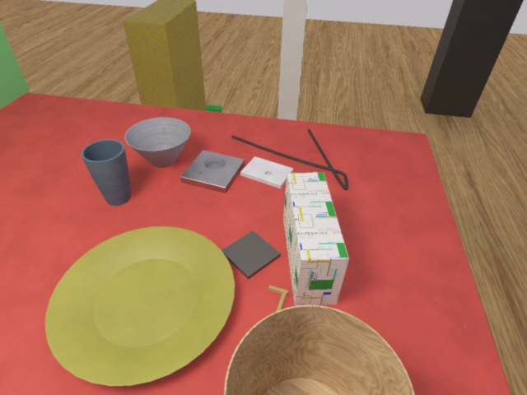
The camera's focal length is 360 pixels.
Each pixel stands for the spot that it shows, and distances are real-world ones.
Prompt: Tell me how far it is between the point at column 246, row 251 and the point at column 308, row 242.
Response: about 0.124 m

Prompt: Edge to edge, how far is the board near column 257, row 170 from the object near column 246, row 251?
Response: about 0.113 m

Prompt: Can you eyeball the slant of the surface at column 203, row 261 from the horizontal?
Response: about 19°

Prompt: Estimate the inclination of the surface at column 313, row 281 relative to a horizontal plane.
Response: about 90°

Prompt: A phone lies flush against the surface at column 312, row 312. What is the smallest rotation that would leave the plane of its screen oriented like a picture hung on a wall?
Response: about 0°

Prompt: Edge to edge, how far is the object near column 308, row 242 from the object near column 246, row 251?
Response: about 0.011 m

